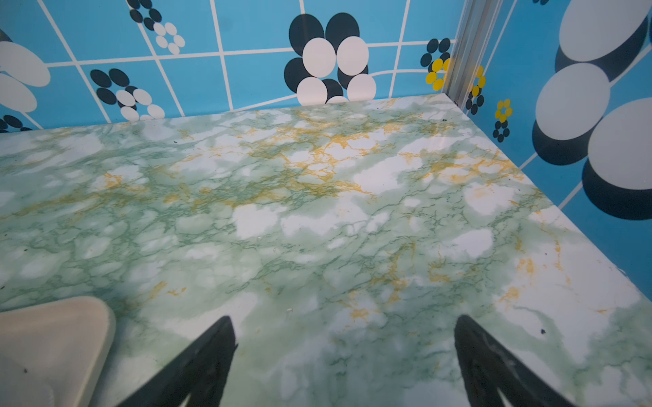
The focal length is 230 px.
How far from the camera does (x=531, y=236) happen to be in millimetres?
210

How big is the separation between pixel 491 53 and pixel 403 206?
0.31 metres

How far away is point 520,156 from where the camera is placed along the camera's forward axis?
0.34 m

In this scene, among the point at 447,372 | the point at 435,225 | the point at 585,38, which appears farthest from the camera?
the point at 585,38

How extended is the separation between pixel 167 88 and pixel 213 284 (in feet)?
1.16

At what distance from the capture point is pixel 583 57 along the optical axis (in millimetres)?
248

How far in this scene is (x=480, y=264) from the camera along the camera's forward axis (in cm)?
19.4

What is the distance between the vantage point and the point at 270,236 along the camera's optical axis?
0.702 feet

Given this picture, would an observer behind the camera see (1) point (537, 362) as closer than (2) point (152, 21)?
Yes

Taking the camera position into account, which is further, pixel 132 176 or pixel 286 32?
pixel 286 32

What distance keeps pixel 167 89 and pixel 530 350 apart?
540 mm

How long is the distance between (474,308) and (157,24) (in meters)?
0.50

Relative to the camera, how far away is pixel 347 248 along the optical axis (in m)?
0.20

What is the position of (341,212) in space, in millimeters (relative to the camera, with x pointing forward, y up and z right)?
(231, -15, -2)

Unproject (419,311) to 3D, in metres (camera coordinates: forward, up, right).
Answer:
(0.170, -0.079, 0.056)

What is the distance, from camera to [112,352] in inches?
6.08

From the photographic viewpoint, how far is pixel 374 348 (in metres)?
0.15

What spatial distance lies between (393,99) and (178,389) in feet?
1.35

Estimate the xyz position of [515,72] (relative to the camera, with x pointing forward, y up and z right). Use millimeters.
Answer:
(330, 170, 247)

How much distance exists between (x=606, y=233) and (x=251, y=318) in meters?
0.36

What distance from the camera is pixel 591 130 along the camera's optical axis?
0.811ft

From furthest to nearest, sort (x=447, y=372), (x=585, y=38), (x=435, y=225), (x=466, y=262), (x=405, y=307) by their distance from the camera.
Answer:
(x=585, y=38) > (x=435, y=225) > (x=466, y=262) > (x=405, y=307) > (x=447, y=372)

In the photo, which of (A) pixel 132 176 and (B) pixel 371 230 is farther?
(A) pixel 132 176
